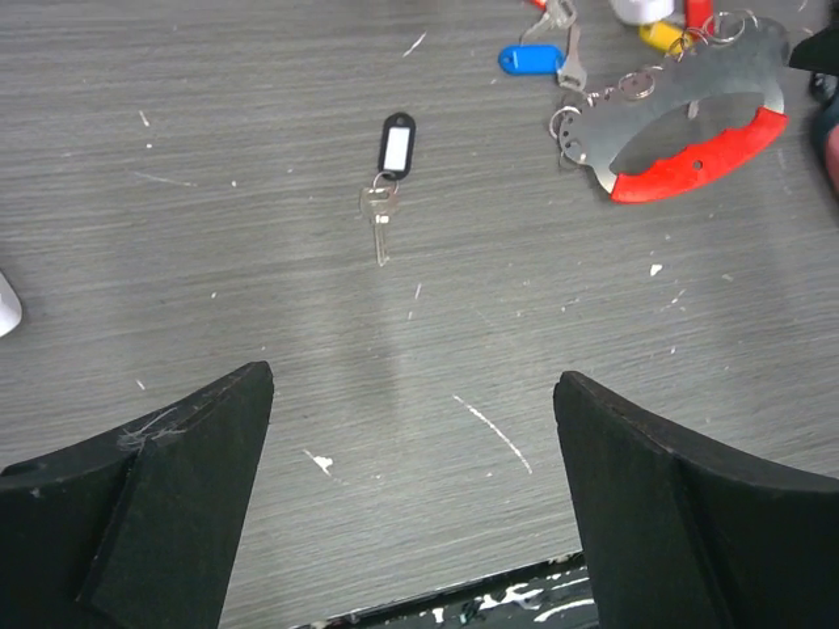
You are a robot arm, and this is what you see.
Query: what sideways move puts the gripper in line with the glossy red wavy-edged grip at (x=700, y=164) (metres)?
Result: Right: 0.195 metres.
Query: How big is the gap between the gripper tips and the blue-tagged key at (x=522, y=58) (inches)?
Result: About 12.1 inches.
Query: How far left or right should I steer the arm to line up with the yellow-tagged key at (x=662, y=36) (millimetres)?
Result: Right: 188 millimetres.
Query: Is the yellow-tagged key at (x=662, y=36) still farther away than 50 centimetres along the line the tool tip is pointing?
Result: No.
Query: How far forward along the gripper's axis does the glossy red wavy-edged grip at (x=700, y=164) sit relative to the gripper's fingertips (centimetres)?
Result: About 22.4 centimetres.
